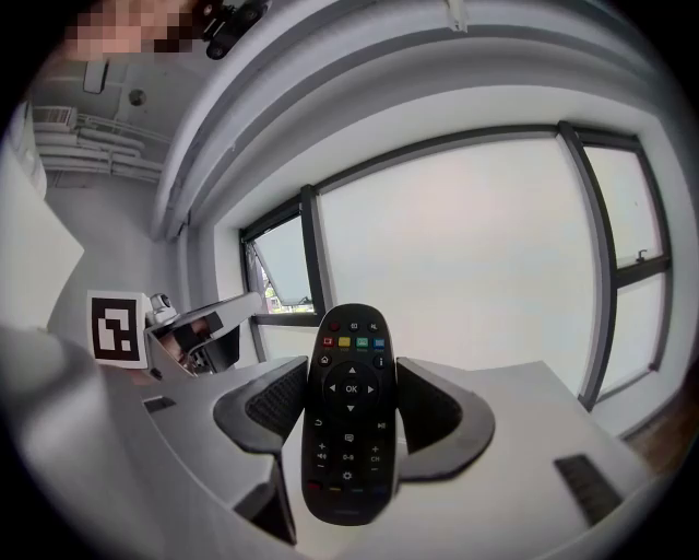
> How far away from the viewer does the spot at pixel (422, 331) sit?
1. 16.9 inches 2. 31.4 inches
2. 31.4 inches
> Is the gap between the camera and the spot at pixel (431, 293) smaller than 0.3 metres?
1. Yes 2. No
2. No
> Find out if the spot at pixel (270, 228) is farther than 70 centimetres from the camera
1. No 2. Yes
2. Yes
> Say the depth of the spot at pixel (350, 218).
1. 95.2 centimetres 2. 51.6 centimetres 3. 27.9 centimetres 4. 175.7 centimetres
1. 95.2 centimetres
